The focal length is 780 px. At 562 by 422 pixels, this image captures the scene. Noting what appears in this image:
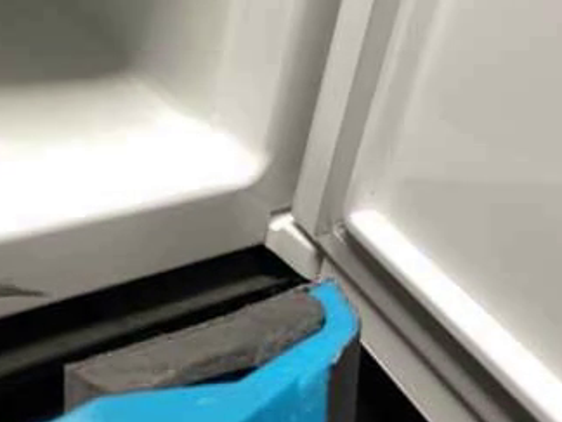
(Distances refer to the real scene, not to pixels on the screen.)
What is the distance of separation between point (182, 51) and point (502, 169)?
0.545ft

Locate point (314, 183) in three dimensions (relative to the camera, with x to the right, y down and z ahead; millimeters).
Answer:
(13, -10, 293)

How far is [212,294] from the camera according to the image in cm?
30.9

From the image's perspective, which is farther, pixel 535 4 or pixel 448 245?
pixel 448 245

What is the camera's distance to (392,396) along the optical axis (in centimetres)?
31.0

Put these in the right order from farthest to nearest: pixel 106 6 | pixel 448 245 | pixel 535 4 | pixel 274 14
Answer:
pixel 106 6 > pixel 274 14 > pixel 448 245 > pixel 535 4

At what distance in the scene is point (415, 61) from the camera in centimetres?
23.4

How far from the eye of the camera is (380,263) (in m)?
0.250

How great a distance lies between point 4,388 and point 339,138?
0.141 m

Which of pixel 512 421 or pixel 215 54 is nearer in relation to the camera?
pixel 512 421

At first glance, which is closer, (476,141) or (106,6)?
(476,141)

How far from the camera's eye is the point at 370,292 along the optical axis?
0.268 m

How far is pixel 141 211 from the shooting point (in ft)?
0.894

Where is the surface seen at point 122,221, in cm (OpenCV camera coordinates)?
(-5.5, 0.4, 26.9)

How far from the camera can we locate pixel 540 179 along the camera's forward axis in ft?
0.650

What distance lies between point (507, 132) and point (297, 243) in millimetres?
122

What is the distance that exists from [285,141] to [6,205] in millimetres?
107

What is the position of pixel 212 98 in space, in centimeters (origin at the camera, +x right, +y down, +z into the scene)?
(-2.8, -4.6, 31.8)

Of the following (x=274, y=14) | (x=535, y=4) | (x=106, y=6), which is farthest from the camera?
(x=106, y=6)

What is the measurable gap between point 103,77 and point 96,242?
12.6 centimetres

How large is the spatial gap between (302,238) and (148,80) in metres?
0.109

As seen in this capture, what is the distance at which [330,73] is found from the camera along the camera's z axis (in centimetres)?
27.8

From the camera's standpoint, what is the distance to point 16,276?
250 mm
